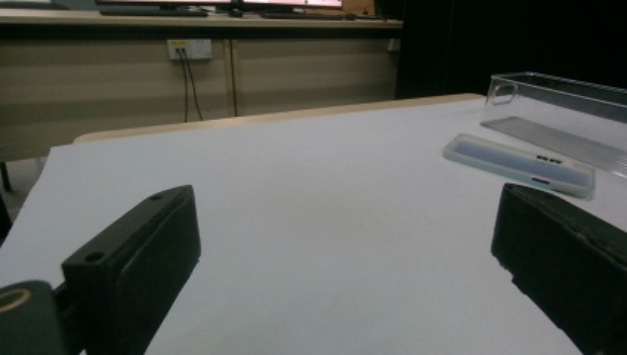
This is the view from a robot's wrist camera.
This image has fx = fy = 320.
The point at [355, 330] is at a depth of 7 inches.
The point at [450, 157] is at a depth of 14 inches.
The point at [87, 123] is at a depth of 48 inches.
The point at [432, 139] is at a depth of 16 inches.
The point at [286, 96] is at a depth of 64 inches.
